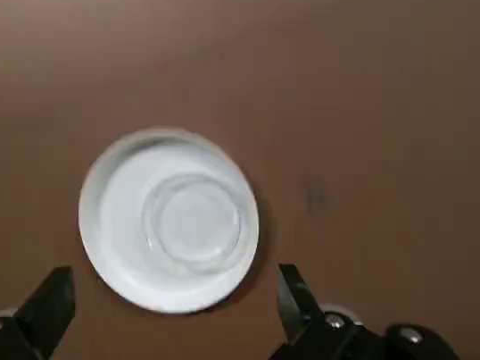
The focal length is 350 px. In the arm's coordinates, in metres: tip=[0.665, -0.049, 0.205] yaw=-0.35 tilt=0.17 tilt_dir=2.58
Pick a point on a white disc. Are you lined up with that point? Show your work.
White disc: pixel (111, 226)
Where the gripper would land: (222, 185)
Error right in the image ≈ -0.121 m
Error up in the image ≈ -0.048 m
Image right, in the arm's axes = (cos(yaw), sin(yaw)) = (cos(-0.35), sin(-0.35)) = (0.939, -0.343)
Image up, in the arm's axes = (-sin(yaw), cos(yaw)) = (0.343, 0.939)
Move = error right × image right + error up × image up = -0.121 × (0.939, -0.343) + (-0.048) × (0.343, 0.939) = (-0.130, -0.004) m
Goal = tip + move = (0.665, -0.049) + (-0.130, -0.004) = (0.535, -0.053) m
Length of the move = √((-0.130)² + (-0.004)²) = 0.130 m
Lined up (within 0.02 m)? 0.130 ≥ 0.02, so no
